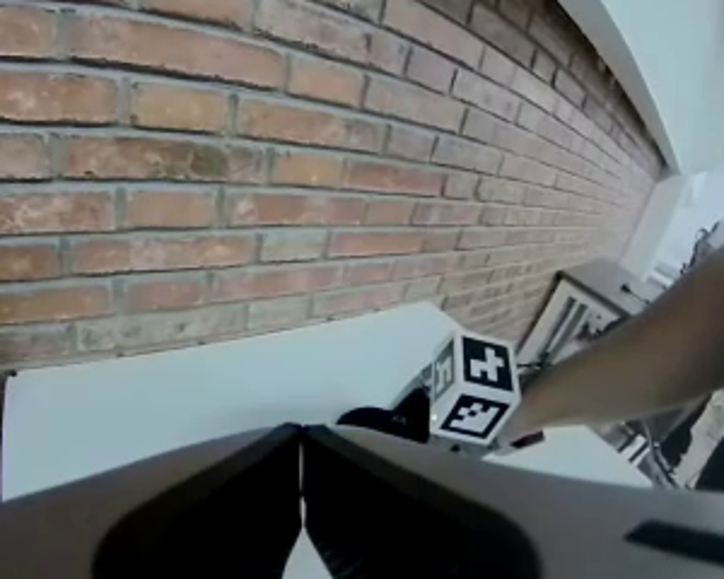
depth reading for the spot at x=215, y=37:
306 mm
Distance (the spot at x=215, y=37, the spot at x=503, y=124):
609 mm
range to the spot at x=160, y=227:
381 mm
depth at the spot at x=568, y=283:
1465 mm
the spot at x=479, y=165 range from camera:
727 mm
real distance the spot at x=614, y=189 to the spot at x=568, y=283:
530 mm
